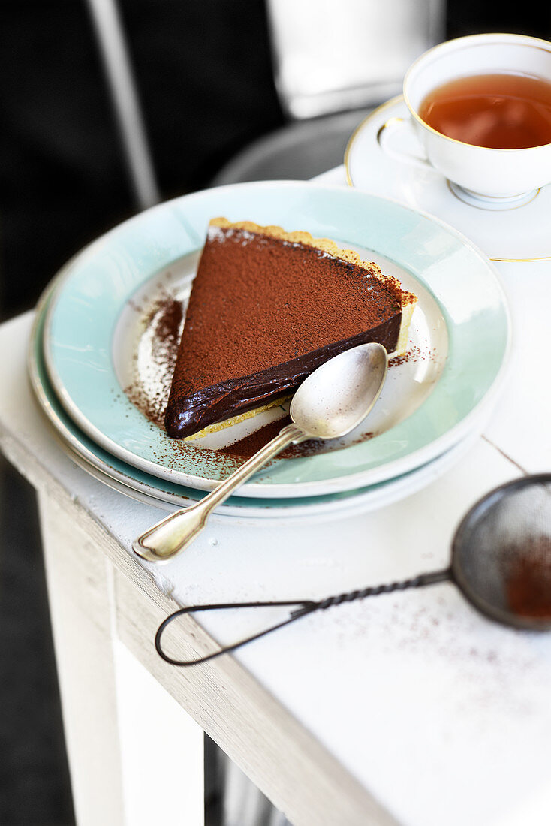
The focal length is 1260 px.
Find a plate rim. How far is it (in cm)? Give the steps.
Position in the image: (311, 485)
Edges: (47, 333), (503, 376)
Apparent span = sqrt((503 - 47)**2 + (376 - 333)**2) = 458 px
Real span ~ 17.9 cm
Depth = focal length * real span / apparent span = 1260 * 17.9 / 458 = 49.2 cm
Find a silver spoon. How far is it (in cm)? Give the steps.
Position in the image: (311, 420)
Edges: (142, 556), (385, 354)
Apparent span = sqrt((385 - 142)**2 + (556 - 354)**2) = 316 px
Real span ~ 13.2 cm
Depth = focal length * real span / apparent span = 1260 * 13.2 / 316 = 52.6 cm
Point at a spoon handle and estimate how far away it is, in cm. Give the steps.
Position in the image: (200, 512)
Edges: (142, 556), (301, 428)
Apparent span = sqrt((301 - 142)**2 + (556 - 428)**2) = 204 px
Real span ~ 7.9 cm
Depth = focal length * real span / apparent span = 1260 * 7.9 / 204 = 48.8 cm
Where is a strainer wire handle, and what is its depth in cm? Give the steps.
Position in the image: (294, 613)
Edges: (155, 643), (450, 573)
Apparent span = sqrt((450 - 155)**2 + (643 - 573)**2) = 303 px
Real span ~ 11.4 cm
Depth = focal length * real span / apparent span = 1260 * 11.4 / 303 = 47.4 cm
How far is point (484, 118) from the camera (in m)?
0.640
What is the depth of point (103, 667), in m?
0.620
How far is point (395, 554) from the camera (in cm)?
49.5
